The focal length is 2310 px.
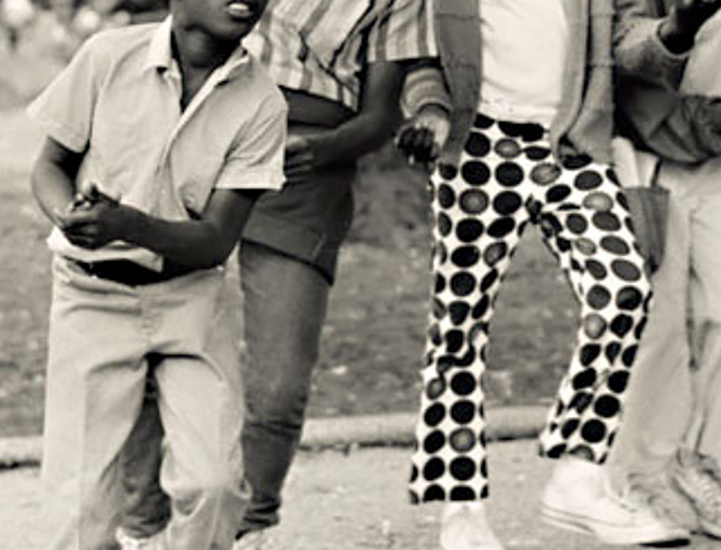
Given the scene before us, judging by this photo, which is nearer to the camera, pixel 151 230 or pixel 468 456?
pixel 151 230

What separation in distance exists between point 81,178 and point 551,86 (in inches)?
68.9

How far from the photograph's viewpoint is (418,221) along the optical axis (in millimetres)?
12144

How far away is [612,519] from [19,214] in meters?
8.24

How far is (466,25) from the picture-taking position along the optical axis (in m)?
6.07

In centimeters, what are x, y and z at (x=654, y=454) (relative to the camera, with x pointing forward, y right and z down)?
(654, 83, 51)

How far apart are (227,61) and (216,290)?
479mm

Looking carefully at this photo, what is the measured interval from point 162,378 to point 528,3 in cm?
185

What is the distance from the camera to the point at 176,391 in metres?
4.76

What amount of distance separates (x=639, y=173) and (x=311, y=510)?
4.81 feet

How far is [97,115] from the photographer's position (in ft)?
15.6

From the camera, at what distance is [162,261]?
4.67 meters

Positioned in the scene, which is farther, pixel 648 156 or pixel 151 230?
pixel 648 156

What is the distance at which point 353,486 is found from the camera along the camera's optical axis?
739 cm

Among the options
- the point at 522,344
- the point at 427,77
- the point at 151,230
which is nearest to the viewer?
the point at 151,230

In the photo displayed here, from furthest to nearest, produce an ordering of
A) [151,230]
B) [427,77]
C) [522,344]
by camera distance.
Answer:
1. [522,344]
2. [427,77]
3. [151,230]

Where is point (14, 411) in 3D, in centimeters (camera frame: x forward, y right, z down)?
(918, -136, 54)

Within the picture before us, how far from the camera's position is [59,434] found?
474 cm

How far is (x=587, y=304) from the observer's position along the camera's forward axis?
6132 millimetres

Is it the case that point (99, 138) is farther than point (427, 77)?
No

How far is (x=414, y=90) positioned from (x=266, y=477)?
104 centimetres

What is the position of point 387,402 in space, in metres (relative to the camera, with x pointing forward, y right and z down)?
(9.08, 0.11, 0.50)

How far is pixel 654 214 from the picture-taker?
21.2 feet
